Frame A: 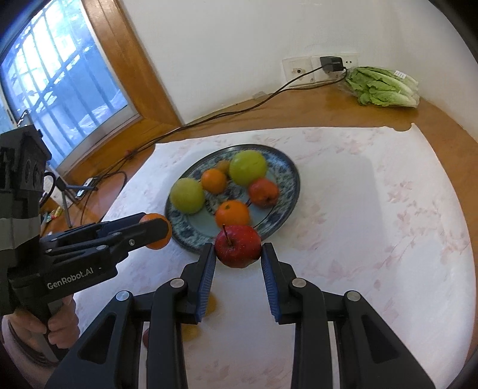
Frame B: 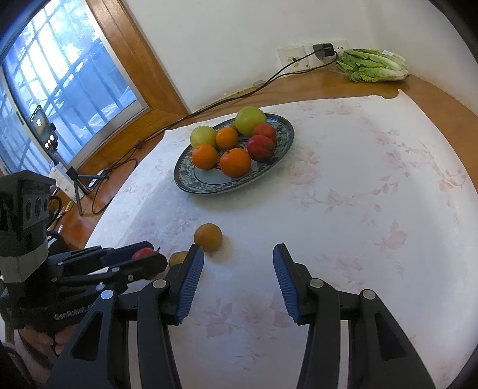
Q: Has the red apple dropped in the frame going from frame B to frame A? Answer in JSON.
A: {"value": "yes"}
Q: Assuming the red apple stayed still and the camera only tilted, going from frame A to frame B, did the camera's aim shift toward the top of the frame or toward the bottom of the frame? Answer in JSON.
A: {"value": "toward the bottom of the frame"}
